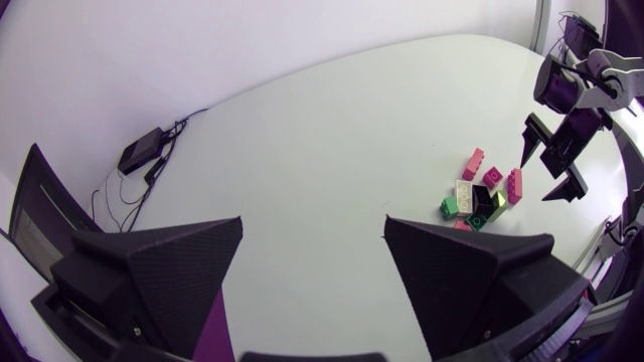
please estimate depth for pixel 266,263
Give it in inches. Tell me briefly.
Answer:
Pixel 266,263 is at a depth of 15.3 in.
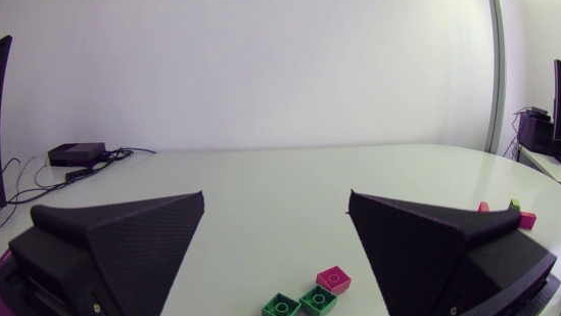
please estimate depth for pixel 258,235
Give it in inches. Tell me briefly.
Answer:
Pixel 258,235 is at a depth of 14.7 in.
